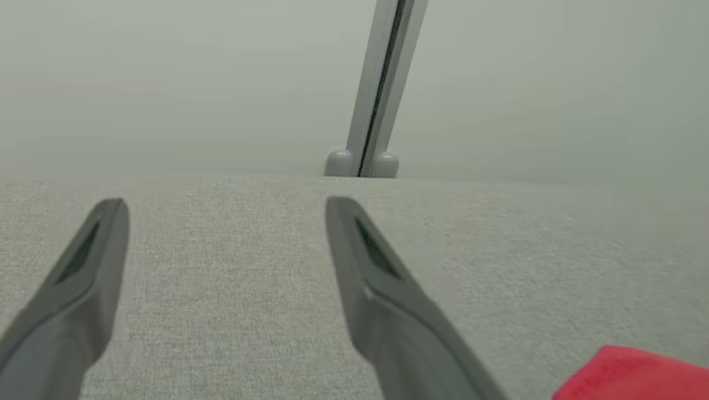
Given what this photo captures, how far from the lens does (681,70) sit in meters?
0.849

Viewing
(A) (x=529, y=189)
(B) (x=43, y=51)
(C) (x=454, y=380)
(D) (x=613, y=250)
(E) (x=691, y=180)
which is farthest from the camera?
(E) (x=691, y=180)

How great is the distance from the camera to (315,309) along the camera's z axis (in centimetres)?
28.1

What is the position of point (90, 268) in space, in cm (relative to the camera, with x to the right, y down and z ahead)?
(-4.4, 1.2, 7.7)

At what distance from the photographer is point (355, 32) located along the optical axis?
2.273ft

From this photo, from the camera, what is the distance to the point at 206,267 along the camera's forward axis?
29.4 centimetres

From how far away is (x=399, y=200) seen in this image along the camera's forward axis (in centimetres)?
42.2

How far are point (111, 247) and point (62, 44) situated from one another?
64.2cm

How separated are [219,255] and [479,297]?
6.25 inches

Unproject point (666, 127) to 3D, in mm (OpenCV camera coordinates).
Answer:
(488, -118, 904)

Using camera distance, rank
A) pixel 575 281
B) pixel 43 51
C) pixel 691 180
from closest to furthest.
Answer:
pixel 575 281
pixel 43 51
pixel 691 180

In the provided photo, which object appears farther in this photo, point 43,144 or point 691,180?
point 691,180

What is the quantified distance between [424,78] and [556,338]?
51.6 centimetres

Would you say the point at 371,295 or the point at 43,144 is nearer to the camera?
the point at 371,295

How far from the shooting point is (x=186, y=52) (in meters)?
0.639

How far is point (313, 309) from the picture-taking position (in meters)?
0.281

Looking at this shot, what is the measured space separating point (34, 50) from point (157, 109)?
18.2 cm

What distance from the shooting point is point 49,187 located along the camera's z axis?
1.149 ft

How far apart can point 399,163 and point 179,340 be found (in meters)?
0.619

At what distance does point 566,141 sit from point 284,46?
0.483 meters

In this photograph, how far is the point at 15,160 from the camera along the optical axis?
0.639 meters

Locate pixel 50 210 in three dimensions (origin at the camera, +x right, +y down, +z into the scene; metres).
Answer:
(-0.215, 0.009, 0.319)
